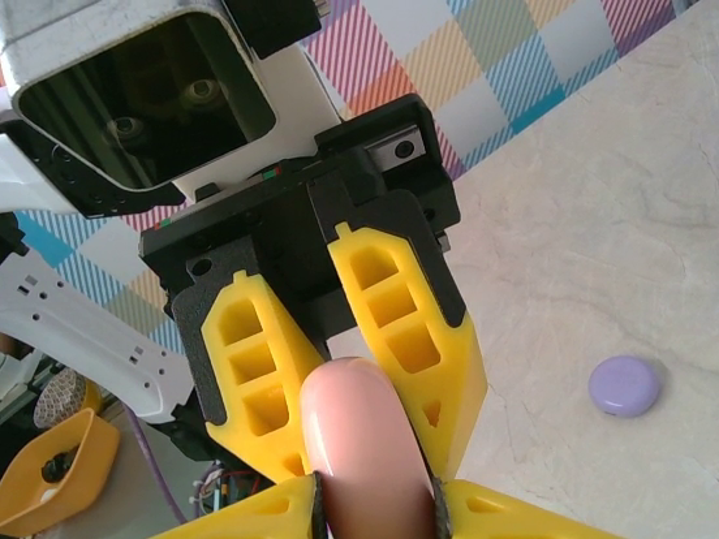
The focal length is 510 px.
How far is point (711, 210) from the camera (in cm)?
44.9
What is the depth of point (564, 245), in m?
0.527
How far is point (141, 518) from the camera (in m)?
0.678
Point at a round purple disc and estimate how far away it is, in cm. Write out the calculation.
Pixel: (625, 384)
Edge pixels: (624, 356), (624, 415)
Size in the image = 415 - 356 = 59 px
Real size ~ 4.7 cm
Distance = focal length * real size / size in the image = 510 * 4.7 / 59 = 40.6 cm
